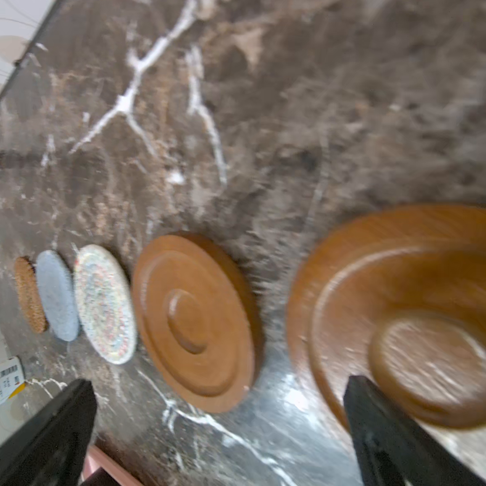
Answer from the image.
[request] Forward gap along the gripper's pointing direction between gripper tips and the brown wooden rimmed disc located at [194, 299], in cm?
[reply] 8
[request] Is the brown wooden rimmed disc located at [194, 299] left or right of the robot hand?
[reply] left
